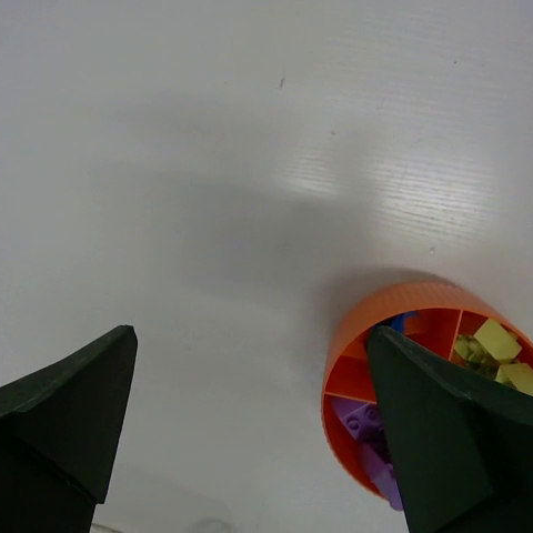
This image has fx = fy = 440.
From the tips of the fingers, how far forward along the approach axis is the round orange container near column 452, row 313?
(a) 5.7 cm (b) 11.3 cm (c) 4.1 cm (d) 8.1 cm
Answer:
d
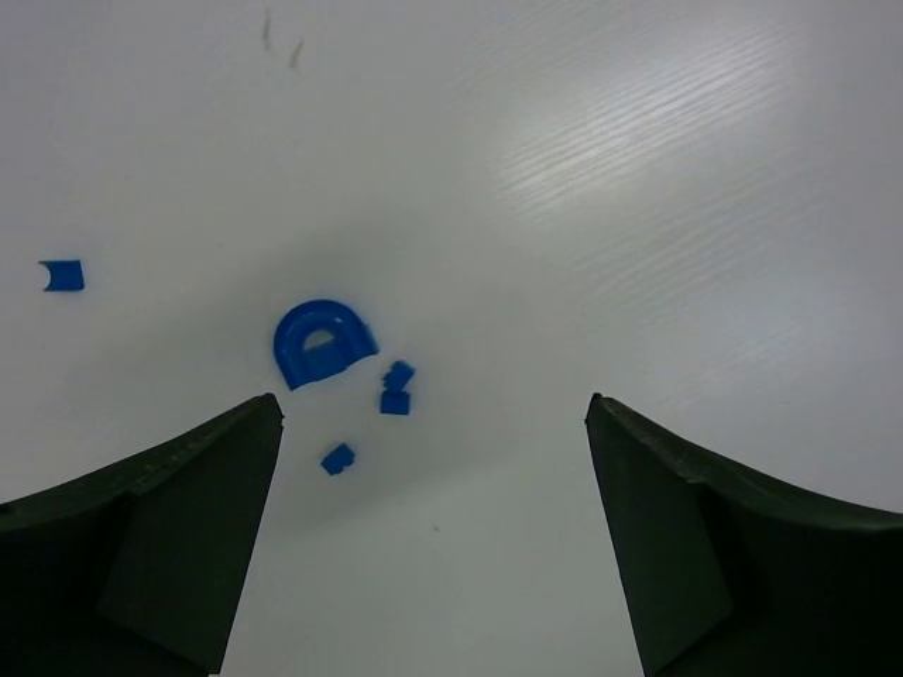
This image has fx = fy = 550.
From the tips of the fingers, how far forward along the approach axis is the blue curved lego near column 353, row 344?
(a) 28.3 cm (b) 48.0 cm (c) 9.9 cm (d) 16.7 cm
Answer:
c
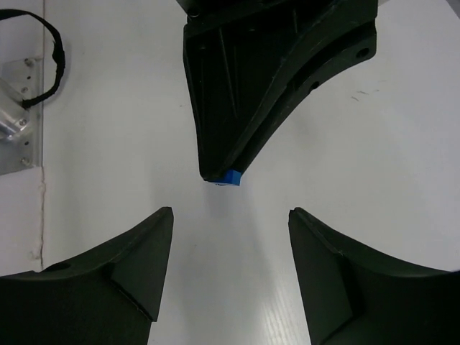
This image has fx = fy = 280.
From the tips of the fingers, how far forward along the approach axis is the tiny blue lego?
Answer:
2.0 cm
